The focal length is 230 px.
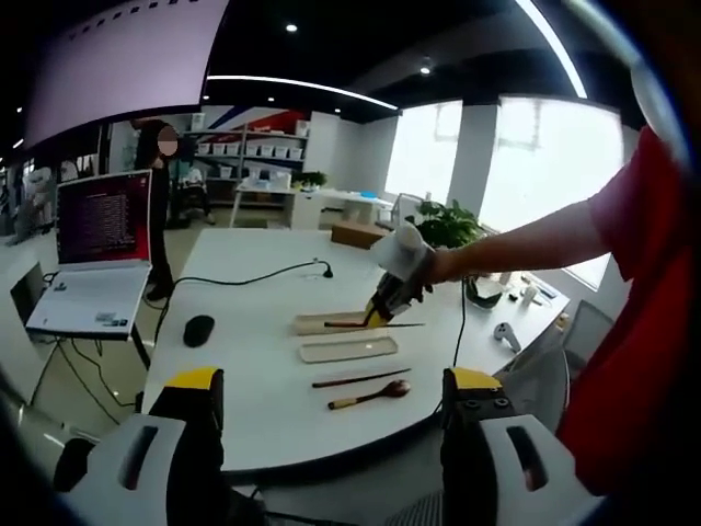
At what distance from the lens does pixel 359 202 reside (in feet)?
12.08

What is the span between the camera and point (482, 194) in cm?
246.5

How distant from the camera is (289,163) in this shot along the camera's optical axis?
539.9 cm

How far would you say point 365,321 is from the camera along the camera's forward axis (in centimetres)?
42.0

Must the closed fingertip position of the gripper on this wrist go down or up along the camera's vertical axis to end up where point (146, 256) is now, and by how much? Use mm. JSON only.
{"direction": "up", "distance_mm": 71}

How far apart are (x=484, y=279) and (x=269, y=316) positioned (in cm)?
111.7

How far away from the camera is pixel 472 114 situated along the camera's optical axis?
2.36m

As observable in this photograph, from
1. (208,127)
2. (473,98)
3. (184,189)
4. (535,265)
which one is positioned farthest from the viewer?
(208,127)

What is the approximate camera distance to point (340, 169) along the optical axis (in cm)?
594.2

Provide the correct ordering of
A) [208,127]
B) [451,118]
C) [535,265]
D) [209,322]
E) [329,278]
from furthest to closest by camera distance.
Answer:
[208,127] → [451,118] → [329,278] → [209,322] → [535,265]

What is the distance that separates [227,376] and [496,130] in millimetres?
3386

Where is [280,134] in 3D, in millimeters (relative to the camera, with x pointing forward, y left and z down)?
(5060, 1537, -3314)

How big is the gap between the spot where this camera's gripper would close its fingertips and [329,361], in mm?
386

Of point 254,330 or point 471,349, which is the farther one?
point 471,349

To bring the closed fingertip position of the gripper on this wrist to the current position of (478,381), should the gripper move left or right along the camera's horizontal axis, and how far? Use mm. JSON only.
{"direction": "right", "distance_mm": 66}

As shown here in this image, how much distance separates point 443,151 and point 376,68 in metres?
1.80

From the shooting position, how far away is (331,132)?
5468 mm

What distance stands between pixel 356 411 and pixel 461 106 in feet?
13.21

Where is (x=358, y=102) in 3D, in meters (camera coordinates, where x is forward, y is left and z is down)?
(4.869, -0.439, -4.167)

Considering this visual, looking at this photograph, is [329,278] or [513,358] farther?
[329,278]

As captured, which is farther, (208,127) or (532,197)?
(208,127)

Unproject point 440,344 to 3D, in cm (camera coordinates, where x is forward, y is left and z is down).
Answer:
(57.7, -27.7, 22.1)

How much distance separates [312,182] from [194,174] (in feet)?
8.83

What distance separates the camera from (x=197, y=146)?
4.48m

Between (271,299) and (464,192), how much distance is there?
3.04 metres

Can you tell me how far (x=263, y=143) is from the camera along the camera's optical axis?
16.606 ft

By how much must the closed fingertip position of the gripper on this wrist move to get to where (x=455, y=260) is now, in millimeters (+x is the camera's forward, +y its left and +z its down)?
(203, -178, -58)
